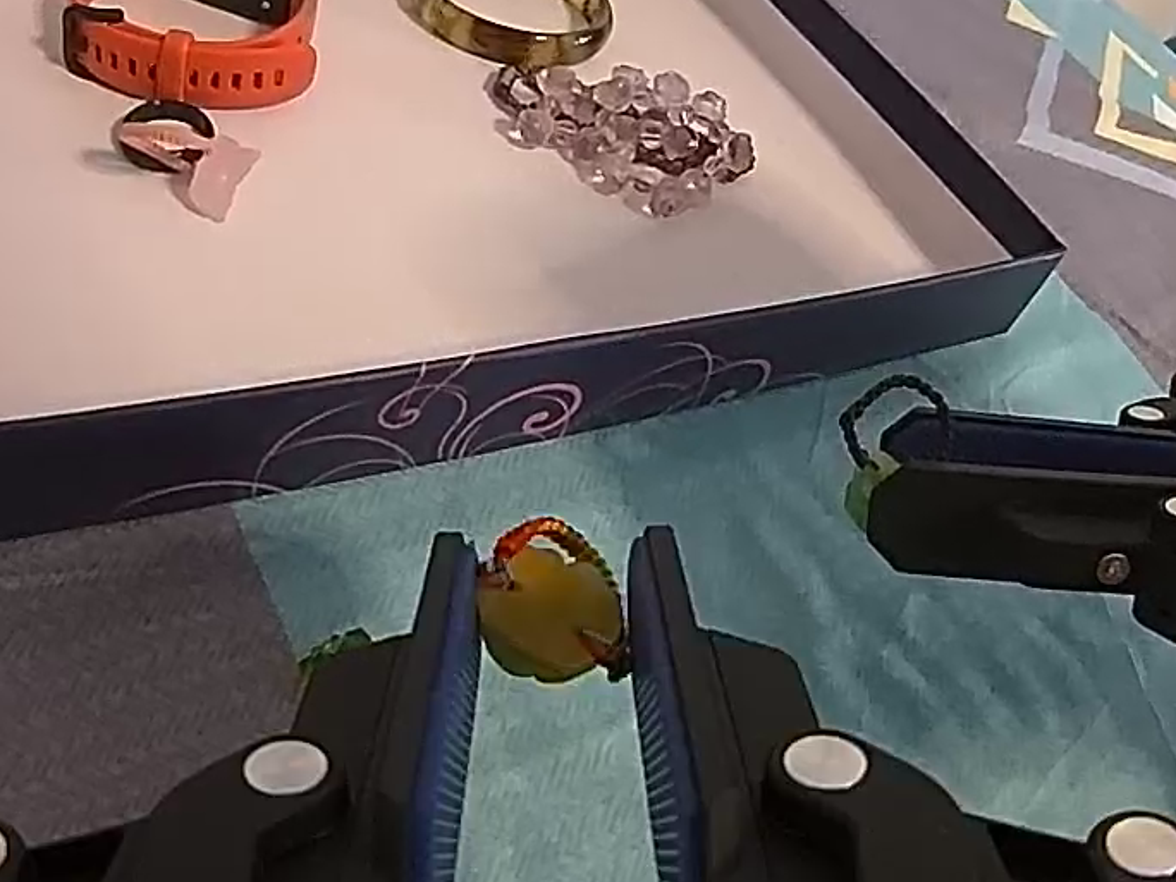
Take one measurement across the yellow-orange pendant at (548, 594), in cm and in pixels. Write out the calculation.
True size ~ 2.0 cm
Edge pixels: (538, 516), (560, 683)
Size in the image = sqrt((560 - 538)**2 + (683 - 516)**2) = 168 px
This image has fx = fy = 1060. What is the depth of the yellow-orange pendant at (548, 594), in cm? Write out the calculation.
Depth = focal length * true size / size in the image = 1060 * 2.0 / 168 = 12.6 cm
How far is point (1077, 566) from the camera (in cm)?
13.9
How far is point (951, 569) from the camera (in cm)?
15.4
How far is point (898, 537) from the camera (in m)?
0.156
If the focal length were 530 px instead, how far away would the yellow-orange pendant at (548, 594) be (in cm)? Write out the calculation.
Depth = focal length * true size / size in the image = 530 * 2.0 / 168 = 6.3 cm
